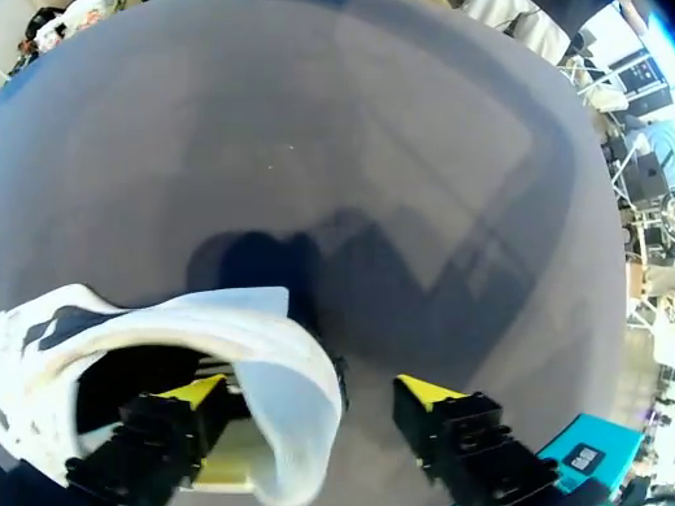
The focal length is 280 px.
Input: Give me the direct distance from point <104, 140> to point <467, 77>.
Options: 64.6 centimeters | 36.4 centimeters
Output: 36.4 centimeters
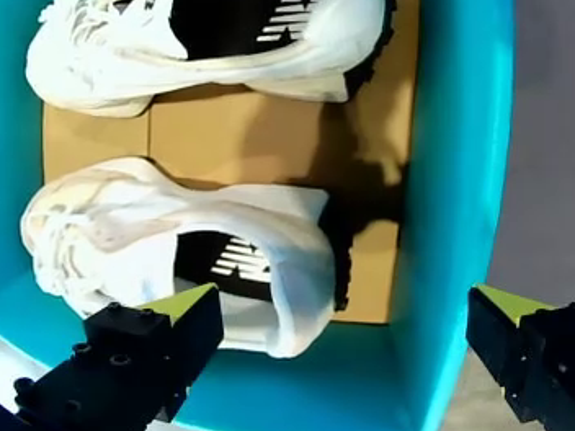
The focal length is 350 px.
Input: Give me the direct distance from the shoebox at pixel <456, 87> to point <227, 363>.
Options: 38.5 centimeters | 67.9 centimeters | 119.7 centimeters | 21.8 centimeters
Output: 21.8 centimeters
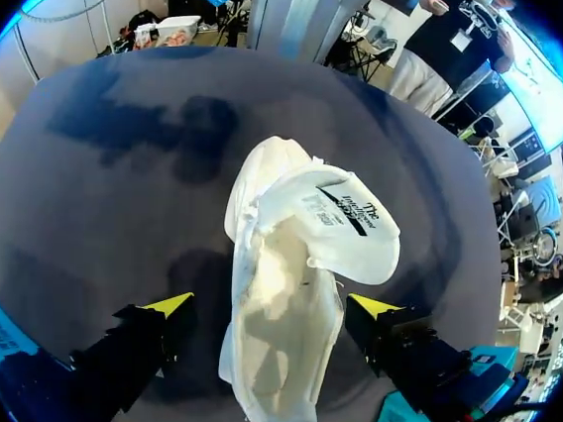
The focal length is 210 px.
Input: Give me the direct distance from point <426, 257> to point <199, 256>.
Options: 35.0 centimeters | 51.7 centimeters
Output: 35.0 centimeters
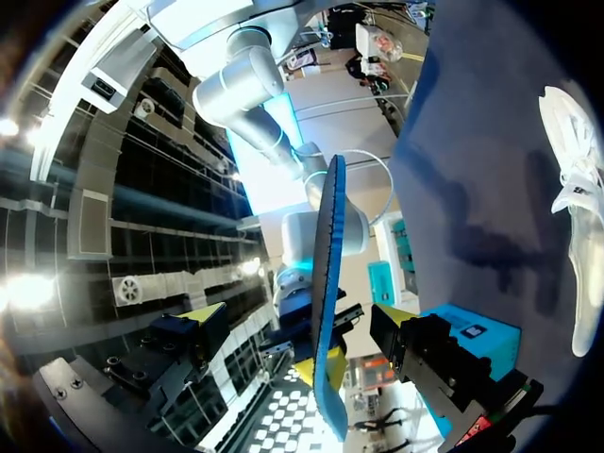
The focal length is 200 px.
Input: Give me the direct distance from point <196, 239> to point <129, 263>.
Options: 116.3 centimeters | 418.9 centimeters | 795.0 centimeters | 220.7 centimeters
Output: 220.7 centimeters
